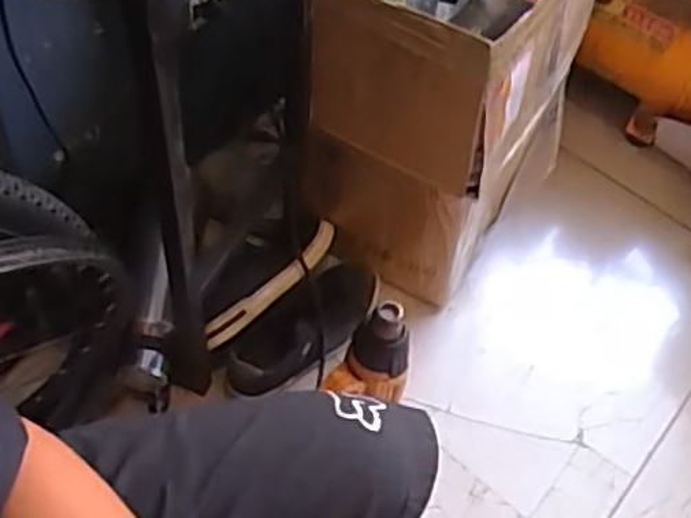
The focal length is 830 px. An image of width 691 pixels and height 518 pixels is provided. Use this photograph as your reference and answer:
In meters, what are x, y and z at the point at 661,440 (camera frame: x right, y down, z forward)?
(0.443, 0.253, 1.174)

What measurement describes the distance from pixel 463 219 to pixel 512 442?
318 mm

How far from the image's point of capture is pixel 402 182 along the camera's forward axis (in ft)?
3.592

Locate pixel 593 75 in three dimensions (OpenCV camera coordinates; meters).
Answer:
(0.430, -0.318, 1.407)

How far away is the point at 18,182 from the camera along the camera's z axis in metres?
0.866

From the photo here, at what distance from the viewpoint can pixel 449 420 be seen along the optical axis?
1.169 m

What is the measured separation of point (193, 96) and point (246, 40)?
126 millimetres

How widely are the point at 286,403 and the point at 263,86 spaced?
30.65 inches

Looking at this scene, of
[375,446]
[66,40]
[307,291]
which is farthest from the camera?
[307,291]

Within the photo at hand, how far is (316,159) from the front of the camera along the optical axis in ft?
3.776

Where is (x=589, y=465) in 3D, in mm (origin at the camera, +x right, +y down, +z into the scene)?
(331, 278, 1144)

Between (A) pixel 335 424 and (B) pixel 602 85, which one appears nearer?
(A) pixel 335 424

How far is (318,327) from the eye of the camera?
1.126m

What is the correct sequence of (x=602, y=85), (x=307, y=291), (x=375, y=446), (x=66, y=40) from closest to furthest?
1. (x=375, y=446)
2. (x=66, y=40)
3. (x=307, y=291)
4. (x=602, y=85)

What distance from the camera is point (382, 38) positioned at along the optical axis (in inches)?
36.96

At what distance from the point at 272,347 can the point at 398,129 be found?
33.7 cm

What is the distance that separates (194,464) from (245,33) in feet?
2.530

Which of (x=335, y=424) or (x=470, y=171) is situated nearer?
(x=335, y=424)

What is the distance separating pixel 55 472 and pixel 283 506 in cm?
17.7

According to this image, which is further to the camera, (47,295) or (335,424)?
(47,295)

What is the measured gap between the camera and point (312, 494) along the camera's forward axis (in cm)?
55.8

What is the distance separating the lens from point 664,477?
114.8 cm

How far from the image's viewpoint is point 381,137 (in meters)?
1.058
